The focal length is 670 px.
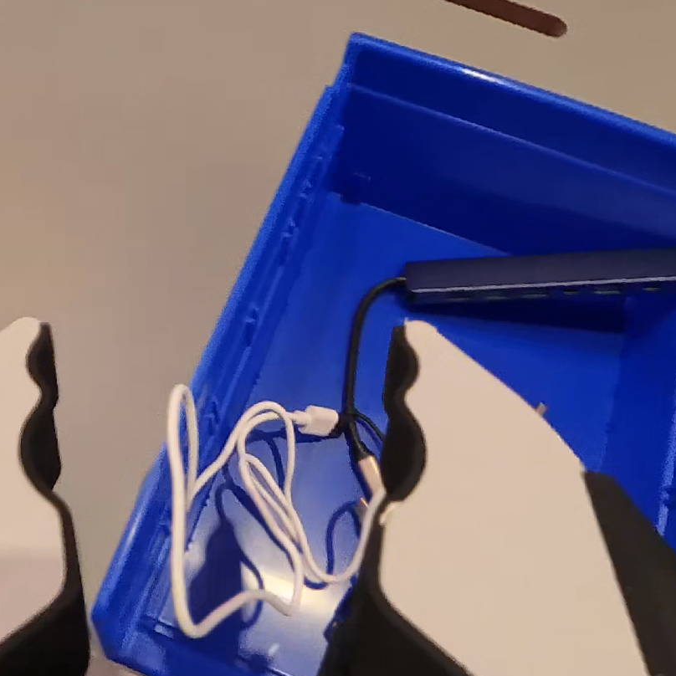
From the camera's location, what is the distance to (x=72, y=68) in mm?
420

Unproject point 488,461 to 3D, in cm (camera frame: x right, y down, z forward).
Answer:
(1.9, 1.7, 9.5)

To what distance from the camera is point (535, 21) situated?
1.665 feet

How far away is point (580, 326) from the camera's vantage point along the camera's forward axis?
409 mm

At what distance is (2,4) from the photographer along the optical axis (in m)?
0.43

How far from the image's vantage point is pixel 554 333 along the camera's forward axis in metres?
0.40

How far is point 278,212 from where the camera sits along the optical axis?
284 mm

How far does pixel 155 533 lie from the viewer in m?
0.24

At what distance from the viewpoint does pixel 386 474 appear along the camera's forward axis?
0.11m

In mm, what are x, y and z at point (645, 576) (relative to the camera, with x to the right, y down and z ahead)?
(33, 27, 81)

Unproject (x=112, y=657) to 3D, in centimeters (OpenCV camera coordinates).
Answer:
(-8.1, 11.4, 22.3)

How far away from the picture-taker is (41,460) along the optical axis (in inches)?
3.49
